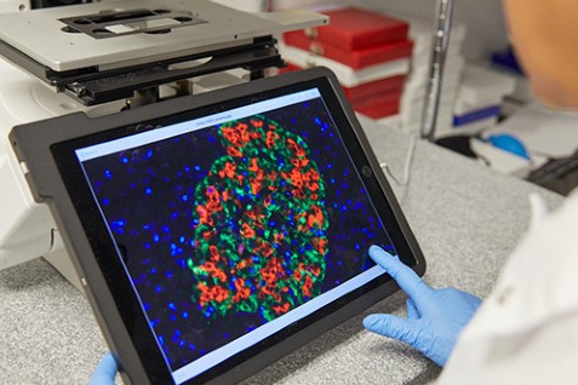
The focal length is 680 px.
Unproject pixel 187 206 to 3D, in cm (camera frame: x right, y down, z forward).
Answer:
(-9, 1, 64)

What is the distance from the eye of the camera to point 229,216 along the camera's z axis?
67 cm

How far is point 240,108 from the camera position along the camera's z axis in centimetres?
71

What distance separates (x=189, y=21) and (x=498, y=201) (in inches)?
20.8

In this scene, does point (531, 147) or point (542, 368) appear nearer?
point (542, 368)

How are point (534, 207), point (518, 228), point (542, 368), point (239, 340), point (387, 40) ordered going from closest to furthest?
point (542, 368), point (534, 207), point (239, 340), point (518, 228), point (387, 40)

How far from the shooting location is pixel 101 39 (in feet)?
2.46

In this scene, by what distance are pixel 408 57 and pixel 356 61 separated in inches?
7.7

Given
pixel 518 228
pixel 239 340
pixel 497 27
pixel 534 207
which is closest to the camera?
pixel 534 207

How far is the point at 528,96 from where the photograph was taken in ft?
6.86

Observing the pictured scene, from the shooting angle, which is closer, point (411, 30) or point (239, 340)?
point (239, 340)

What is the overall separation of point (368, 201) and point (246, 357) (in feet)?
0.77

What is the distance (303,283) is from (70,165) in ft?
0.80

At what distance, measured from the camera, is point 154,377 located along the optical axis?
0.57 metres

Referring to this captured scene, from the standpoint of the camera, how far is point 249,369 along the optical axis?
0.61 m

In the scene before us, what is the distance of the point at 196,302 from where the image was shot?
2.01 feet

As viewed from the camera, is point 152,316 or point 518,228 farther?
point 518,228

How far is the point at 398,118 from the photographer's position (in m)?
1.74

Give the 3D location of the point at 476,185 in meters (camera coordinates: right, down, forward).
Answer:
(0.30, -0.01, 1.07)

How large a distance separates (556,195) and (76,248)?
77 centimetres

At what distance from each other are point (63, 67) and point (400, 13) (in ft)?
4.34

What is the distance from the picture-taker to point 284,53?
1723 millimetres

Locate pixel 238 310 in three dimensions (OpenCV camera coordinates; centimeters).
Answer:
(-5, 11, 63)
